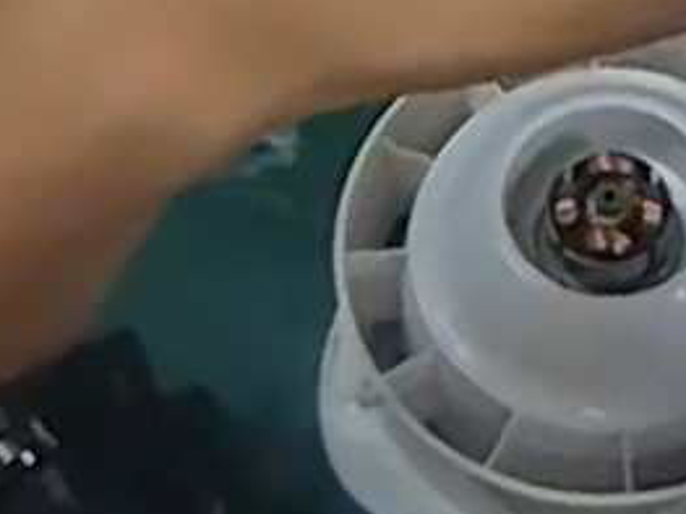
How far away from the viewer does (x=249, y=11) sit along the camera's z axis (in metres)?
0.172

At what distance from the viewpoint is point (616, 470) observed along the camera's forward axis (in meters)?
0.343

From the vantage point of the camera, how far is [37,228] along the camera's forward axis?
0.217 metres

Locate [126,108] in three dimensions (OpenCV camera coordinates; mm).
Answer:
(-26, -18, 192)

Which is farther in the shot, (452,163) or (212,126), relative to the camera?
(452,163)

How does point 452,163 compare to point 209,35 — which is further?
point 452,163

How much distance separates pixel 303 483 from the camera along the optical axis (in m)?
0.387

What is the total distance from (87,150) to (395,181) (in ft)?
0.630

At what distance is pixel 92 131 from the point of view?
0.197 metres

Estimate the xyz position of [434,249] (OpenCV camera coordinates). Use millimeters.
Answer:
(22, -2, 367)

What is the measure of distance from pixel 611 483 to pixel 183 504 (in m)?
0.107

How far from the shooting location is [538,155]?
360mm

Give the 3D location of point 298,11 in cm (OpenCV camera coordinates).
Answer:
(-0.5, -2.7, 17.0)

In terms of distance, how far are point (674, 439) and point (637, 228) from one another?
49 mm

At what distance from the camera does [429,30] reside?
0.166 meters

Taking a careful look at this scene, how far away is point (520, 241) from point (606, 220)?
0.024 metres

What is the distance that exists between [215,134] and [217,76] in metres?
0.011

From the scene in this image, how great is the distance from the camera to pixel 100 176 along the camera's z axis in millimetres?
204

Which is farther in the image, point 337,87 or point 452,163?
point 452,163

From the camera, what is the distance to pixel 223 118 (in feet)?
0.610

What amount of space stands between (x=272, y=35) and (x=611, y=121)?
0.197m
